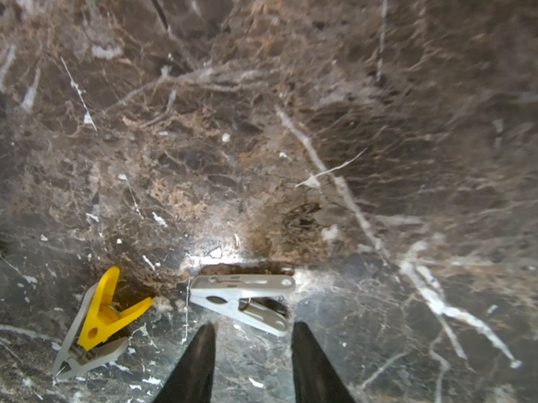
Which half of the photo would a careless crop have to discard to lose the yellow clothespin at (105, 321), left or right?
left

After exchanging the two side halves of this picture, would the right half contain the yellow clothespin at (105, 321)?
yes

